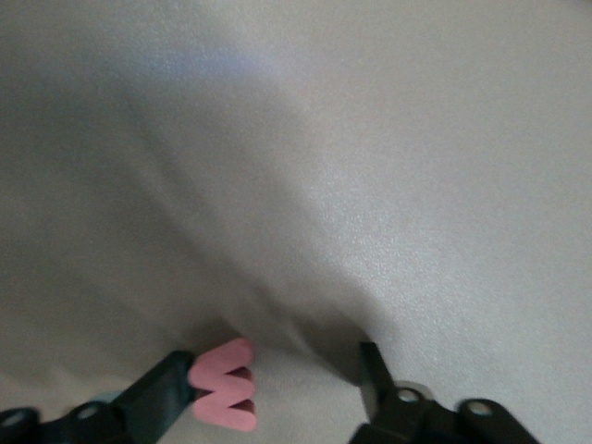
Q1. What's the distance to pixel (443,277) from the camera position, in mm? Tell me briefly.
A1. Around 149 mm.

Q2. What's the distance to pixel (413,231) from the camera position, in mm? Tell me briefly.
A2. Around 145 mm.

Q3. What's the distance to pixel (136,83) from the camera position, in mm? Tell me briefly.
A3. Around 130 mm.

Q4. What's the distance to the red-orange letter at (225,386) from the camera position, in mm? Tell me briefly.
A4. Around 140 mm.

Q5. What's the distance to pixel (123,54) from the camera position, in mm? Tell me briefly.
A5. Around 129 mm.

